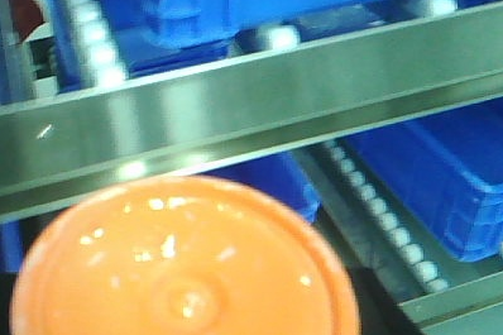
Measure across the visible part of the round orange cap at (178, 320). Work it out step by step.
Physical size: about 4.8 cm
Edge pixels: (10, 320), (359, 320)
Size in pixels = 359 - 10 = 349 px
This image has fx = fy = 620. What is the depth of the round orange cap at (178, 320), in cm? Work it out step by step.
Distance = focal length * physical size / size in pixels = 620 * 4.8 / 349 = 8.5 cm
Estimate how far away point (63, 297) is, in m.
0.089
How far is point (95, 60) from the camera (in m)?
0.502
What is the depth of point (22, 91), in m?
0.484
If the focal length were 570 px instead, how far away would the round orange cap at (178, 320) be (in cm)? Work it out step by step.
Distance = focal length * physical size / size in pixels = 570 * 4.8 / 349 = 7.8 cm
